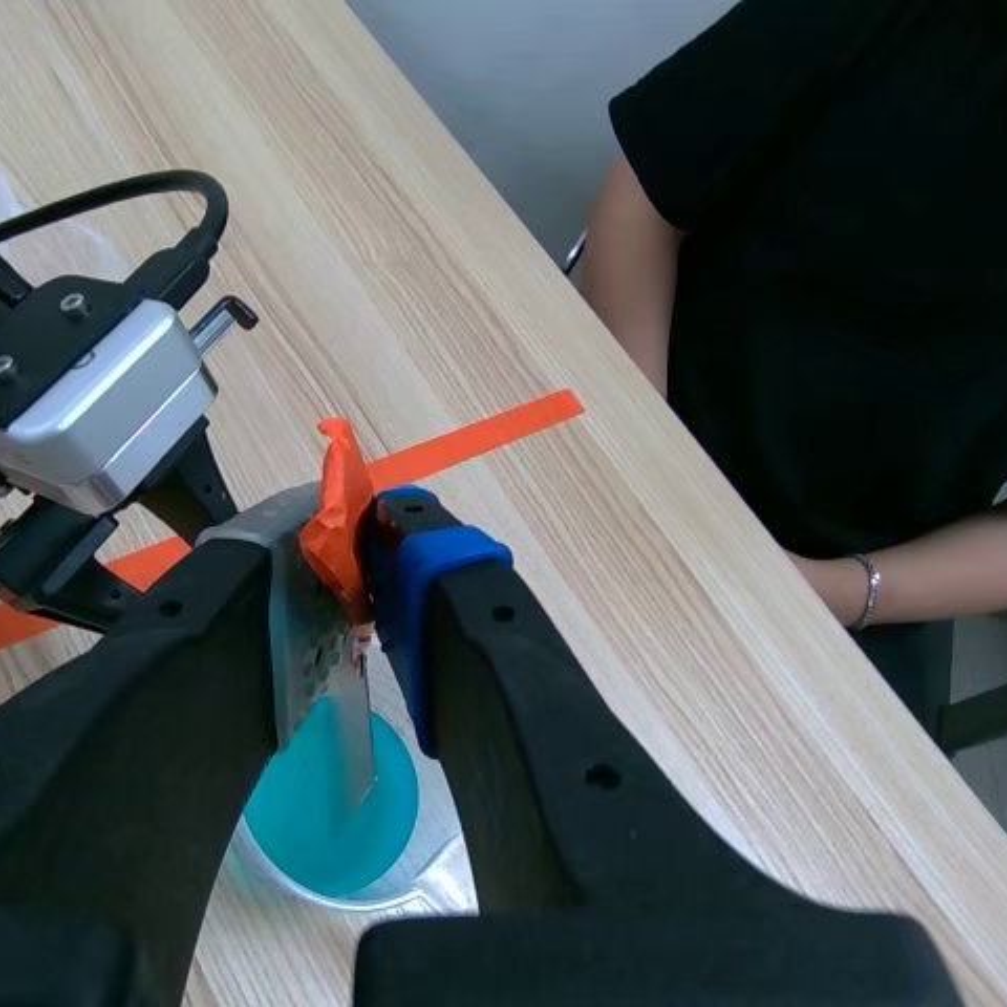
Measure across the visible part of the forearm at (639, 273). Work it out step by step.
Real size ≈ 7.9 cm
Endpoints: (583, 269), (675, 277)
Size in the image = √((675 − 583)² + (277 − 269)²) = 92 px
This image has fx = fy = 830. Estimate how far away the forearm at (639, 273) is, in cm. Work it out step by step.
Depth = focal length × real size / size in the image = 830 × 7.9 / 92 = 71.3 cm
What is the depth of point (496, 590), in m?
0.095
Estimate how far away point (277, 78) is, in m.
0.598
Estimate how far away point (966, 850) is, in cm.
45.1
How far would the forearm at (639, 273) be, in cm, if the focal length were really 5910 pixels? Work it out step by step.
Depth = focal length × real size / size in the image = 5910 × 7.9 / 92 = 507.5 cm
